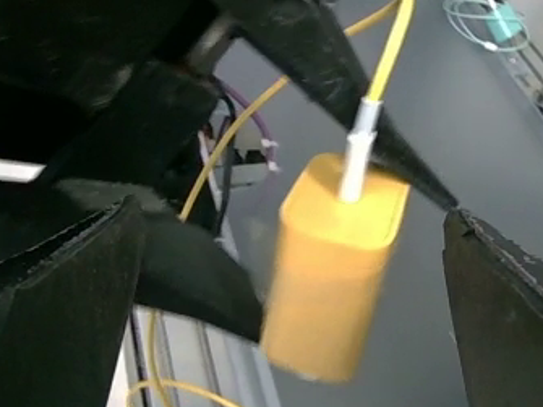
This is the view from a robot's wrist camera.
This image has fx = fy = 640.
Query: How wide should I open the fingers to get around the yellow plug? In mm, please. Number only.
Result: 25
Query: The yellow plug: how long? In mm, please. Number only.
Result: 44
